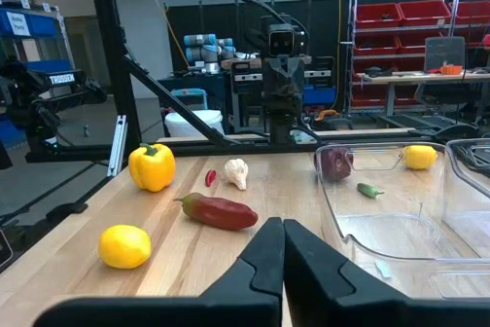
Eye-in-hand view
In a list sorted by increasing x-coordinate, would an object exactly at the image centre come before or after the lemon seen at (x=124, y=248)?
after

Someone facing the camera is told to glance toward the lemon. With 12 o'clock straight ahead, should they glance nearer 3 o'clock or 9 o'clock?
3 o'clock

